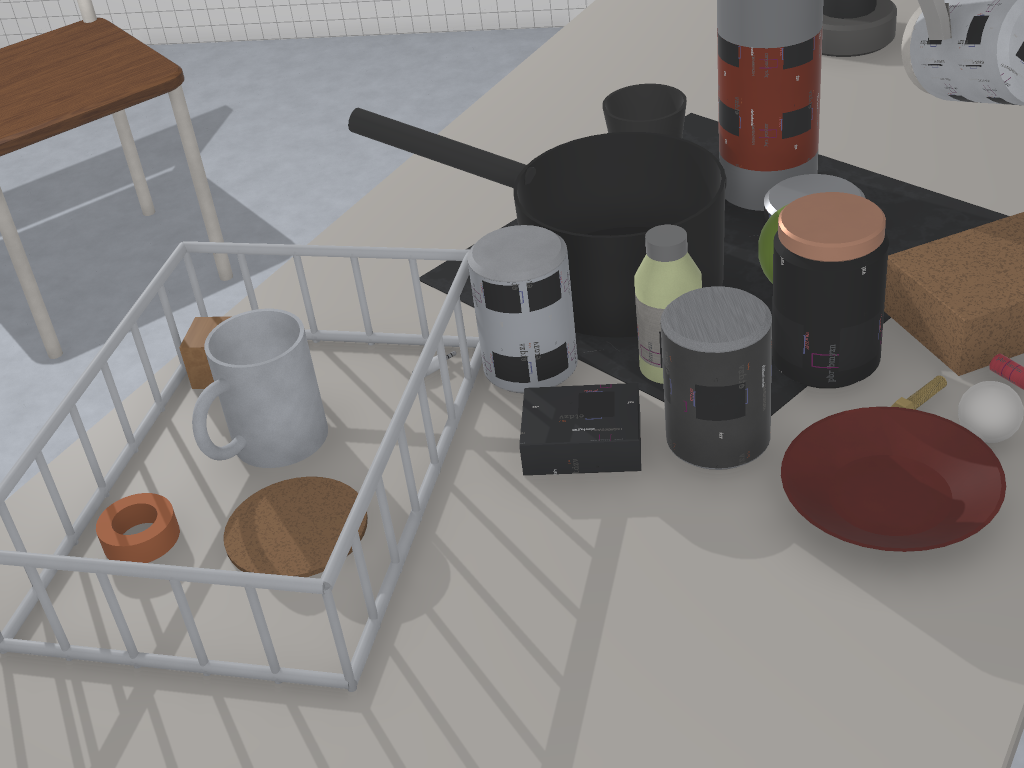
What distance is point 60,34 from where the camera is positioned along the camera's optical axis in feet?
9.161

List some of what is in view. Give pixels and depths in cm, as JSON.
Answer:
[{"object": "ball", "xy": [991, 411], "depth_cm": 93.0}]

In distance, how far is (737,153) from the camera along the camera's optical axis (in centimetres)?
120.7

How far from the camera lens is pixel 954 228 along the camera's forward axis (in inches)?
46.21

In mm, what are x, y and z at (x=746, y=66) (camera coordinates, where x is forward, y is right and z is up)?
(1151, 196, 266)

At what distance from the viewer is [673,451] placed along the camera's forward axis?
0.974 meters

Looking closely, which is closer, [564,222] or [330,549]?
[330,549]

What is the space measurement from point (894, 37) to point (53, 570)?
40.40 inches

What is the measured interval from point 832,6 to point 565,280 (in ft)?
2.031

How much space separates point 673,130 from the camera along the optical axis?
4.033 ft

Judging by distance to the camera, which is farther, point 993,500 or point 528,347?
point 528,347

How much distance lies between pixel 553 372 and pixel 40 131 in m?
1.723

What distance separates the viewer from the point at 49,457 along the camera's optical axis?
244.2cm

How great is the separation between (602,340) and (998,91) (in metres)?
0.357

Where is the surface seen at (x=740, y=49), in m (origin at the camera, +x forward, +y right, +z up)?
(1.146, 0.190, 0.278)

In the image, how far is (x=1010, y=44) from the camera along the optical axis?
1022mm

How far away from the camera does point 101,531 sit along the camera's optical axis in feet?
3.126

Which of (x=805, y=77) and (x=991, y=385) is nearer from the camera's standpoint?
(x=991, y=385)
